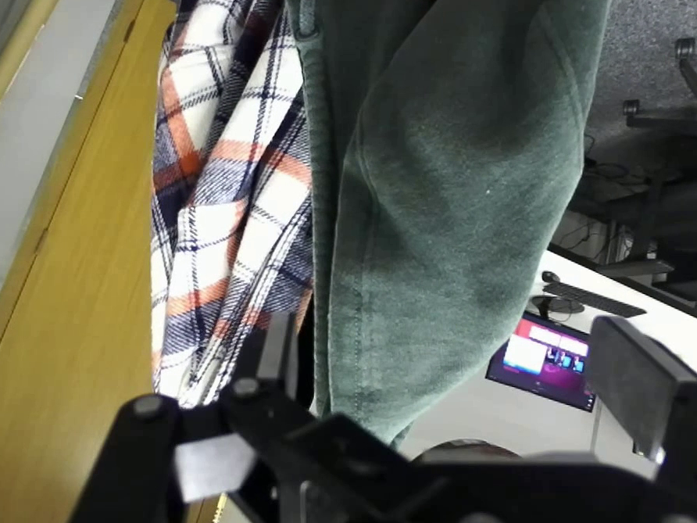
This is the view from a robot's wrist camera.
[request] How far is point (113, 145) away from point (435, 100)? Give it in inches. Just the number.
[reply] 87.8
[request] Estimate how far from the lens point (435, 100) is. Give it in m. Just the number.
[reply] 0.228
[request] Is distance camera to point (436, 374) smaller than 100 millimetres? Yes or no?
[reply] No.
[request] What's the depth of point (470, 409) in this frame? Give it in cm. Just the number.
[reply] 271.6
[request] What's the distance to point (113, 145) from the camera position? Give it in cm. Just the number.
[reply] 217.7
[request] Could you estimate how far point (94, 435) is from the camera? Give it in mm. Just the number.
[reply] 2046
